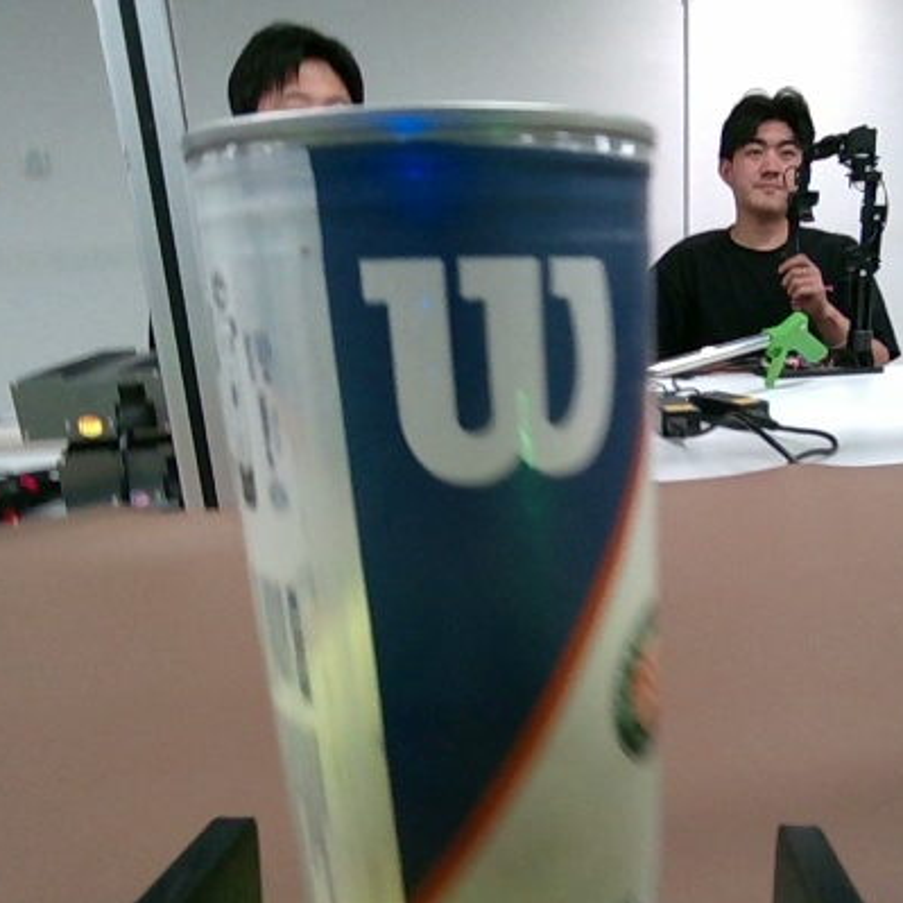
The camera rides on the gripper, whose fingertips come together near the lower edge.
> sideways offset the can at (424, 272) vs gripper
left by 1.0cm
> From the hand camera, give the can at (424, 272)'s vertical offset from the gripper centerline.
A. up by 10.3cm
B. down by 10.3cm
A
